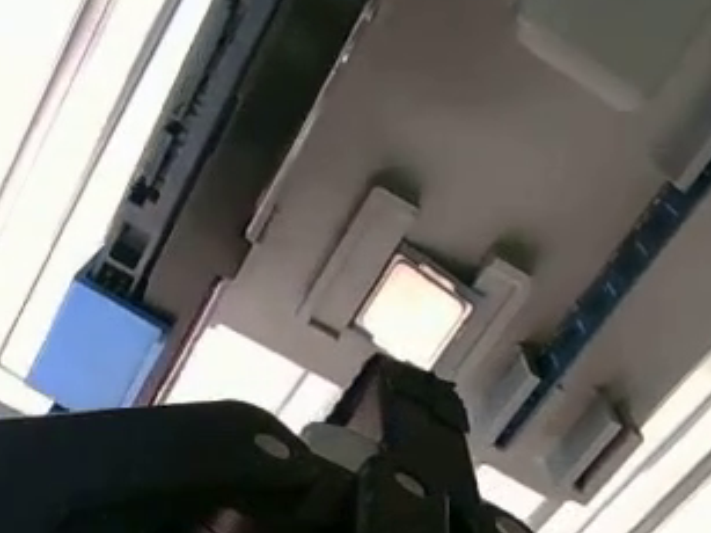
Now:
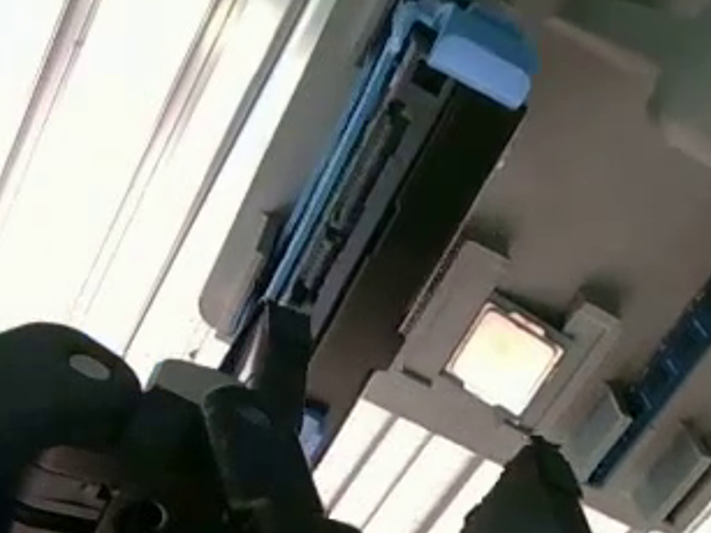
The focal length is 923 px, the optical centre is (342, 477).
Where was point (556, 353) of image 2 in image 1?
[466, 309]
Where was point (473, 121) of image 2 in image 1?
[312, 8]
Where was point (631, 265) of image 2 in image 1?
[544, 221]
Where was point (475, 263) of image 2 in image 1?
[384, 210]
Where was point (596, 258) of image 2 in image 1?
[509, 212]
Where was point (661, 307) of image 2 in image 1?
[574, 266]
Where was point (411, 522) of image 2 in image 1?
hidden
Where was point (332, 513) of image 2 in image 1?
hidden
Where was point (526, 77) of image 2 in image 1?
out of view
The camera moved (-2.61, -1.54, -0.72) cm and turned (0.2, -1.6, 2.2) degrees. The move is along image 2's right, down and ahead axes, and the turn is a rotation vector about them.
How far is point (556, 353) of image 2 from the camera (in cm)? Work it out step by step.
Match in image 1: (466, 309)
Lens distortion: small
With the camera's turn undone = (466, 309) rotated by (-0.2, 1.6, -2.2) degrees = (486, 307)
Parallax in x = 486 - 556 = -70 px
Pixels from centre = 486 - 342 = 144 px
Depth = (focal length * move right - pixels from centre * move ahead) / parallax = (923 * (-2.61) - 144 * (-0.72)) / (-70) = (-2409.03 - (-103.68)) / (-70) = -2305.35 / (-70) = 32.9 cm
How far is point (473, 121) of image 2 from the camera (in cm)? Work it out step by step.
Match in image 1: (312, 8)
Lens distortion: small
With the camera's turn undone = (312, 8) rotated by (-0.2, 1.6, -2.2) degrees = (320, 13)
Parallax in x = 320 - 473 = -153 px
Pixels from centre = 320 - 342 = -22 px
Depth = (focal length * move right - pixels from centre * move ahead) / parallax = (923 * (-2.61) - (-22) * (-0.72)) / (-153) = (-2409.03 - 15.84) / (-153) = -2424.87 / (-153) = 15.8 cm
